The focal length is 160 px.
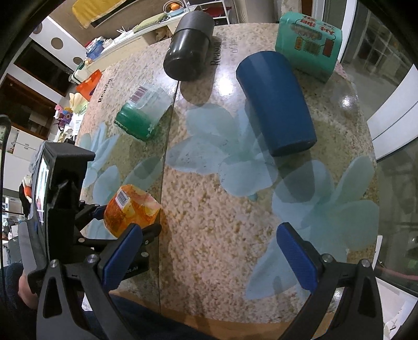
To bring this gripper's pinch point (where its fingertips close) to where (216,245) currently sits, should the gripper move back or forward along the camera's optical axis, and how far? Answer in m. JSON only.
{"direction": "forward", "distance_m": 0.057}

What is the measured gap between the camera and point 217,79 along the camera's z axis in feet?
0.764

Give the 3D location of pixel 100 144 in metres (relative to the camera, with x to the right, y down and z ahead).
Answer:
(-0.236, -0.070, 0.281)

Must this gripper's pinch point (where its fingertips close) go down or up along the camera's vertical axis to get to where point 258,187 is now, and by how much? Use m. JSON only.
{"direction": "up", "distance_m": 0.024}

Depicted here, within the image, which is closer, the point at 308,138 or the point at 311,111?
the point at 308,138

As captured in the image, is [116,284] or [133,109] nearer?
[116,284]

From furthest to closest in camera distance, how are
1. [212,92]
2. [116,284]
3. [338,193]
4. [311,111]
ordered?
1. [212,92]
2. [311,111]
3. [338,193]
4. [116,284]

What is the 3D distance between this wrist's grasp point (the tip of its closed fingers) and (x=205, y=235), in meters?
0.073

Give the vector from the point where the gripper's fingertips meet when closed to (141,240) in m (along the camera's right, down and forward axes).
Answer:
(-0.054, 0.012, -0.021)

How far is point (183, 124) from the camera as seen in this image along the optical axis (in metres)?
0.231

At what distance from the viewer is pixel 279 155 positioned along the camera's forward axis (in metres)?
0.179

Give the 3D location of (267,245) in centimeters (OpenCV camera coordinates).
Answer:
(6.7, 8.2, 17.1)

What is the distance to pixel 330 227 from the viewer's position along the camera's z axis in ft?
0.500

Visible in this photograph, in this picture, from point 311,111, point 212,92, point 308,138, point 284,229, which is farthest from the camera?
point 212,92

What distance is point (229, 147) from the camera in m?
0.206

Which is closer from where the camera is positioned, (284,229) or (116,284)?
(116,284)

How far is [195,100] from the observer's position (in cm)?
23.5

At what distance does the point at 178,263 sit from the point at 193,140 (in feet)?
0.569

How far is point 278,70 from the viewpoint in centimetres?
13.5

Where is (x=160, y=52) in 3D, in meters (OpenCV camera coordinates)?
(-0.127, -0.313, 0.298)

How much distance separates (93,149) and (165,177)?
0.216 m

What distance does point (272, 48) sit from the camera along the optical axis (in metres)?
0.221

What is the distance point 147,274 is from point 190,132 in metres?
0.228

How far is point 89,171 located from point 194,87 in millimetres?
277

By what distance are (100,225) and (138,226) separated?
0.216 metres

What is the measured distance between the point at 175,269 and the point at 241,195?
136mm

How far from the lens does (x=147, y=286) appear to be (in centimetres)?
19.9
